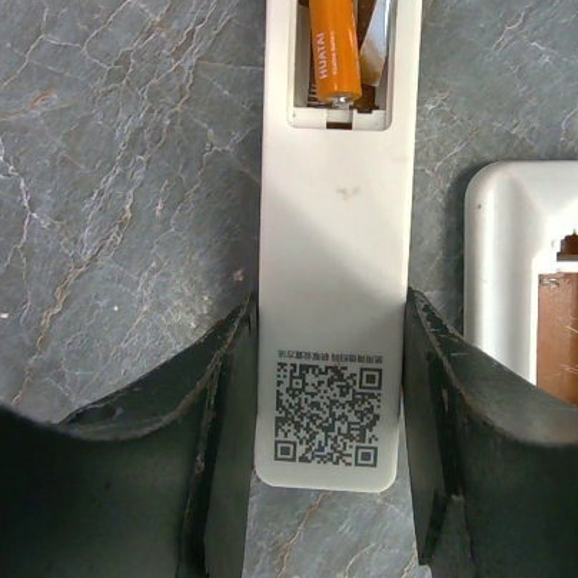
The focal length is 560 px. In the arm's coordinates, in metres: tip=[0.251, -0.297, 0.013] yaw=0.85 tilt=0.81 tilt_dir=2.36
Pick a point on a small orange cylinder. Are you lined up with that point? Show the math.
Small orange cylinder: pixel (336, 62)
Going straight down, the gripper lands at: (331, 309)
Offset right in the image: about 0.000 m
Offset up in the image: about 0.060 m
Image right, in the arm's axes = (cos(yaw), sin(yaw)) = (cos(0.85), sin(0.85)) = (0.660, 0.751)
Image up, in the arm's axes = (-sin(yaw), cos(yaw)) = (-0.751, 0.660)
Move = offset right * image right + offset up * image up = 0.000 * (0.660, 0.751) + 0.060 * (-0.751, 0.660) = (-0.045, 0.040) m
Target = tip + move = (0.251, -0.297) + (-0.045, 0.040) = (0.206, -0.257) m
Length of the move = sqrt((-0.045)^2 + 0.040^2) = 0.060 m
Lined up (within 0.02 m)? 0.060 >= 0.02, so no
